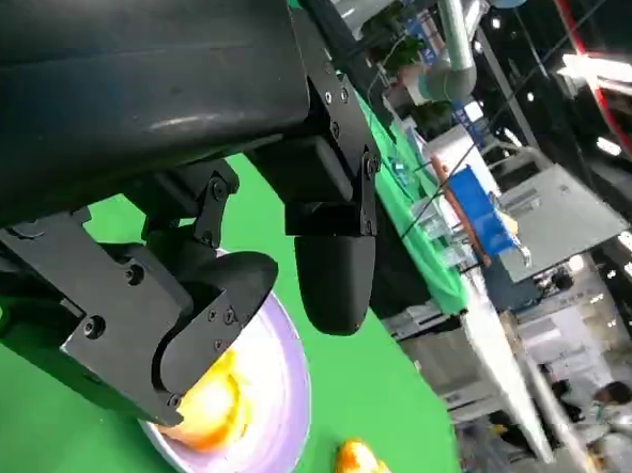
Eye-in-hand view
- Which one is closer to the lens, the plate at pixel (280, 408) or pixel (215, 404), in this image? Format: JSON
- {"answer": "pixel (215, 404)"}
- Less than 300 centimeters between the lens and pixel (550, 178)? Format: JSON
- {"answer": true}
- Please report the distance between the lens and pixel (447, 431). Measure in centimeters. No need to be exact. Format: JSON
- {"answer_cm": 72}
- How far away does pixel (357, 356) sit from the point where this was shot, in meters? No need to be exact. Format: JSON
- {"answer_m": 0.57}
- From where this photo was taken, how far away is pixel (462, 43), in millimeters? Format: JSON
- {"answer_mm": 1354}
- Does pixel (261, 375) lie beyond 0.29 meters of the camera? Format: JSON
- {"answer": true}
